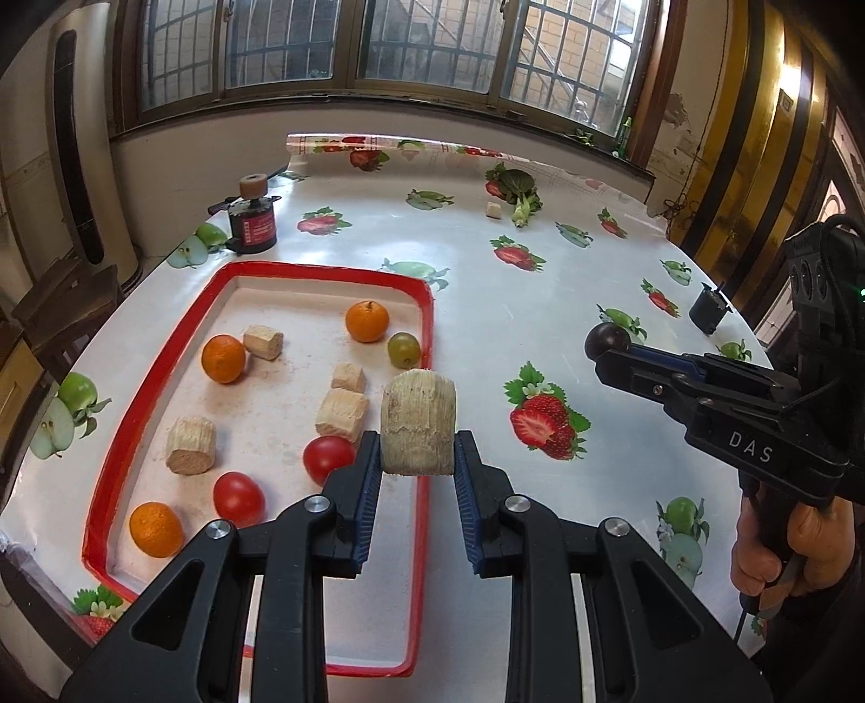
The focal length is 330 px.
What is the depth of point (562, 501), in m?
0.20
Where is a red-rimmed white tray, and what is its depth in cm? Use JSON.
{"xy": [427, 303], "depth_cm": 28.8}
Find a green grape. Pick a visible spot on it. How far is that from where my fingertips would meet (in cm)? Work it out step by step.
Where the fingertips would meet: at (414, 441), depth: about 13.1 cm
Green grape: at (404, 347), depth: about 25.1 cm
Forward = object depth - fingertip depth = 25.1 - 13.1 = 12.0 cm
Right of the fingertips: about -0.8 cm
Down from the fingertips: about -4.0 cm
Total distance = sqrt(forward^2 + right^2 + down^2) = sqrt(12.0^2 + (-0.8)^2 + (-4.0)^2) = 12.7 cm
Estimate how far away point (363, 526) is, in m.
0.08
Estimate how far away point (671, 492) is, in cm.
20.7
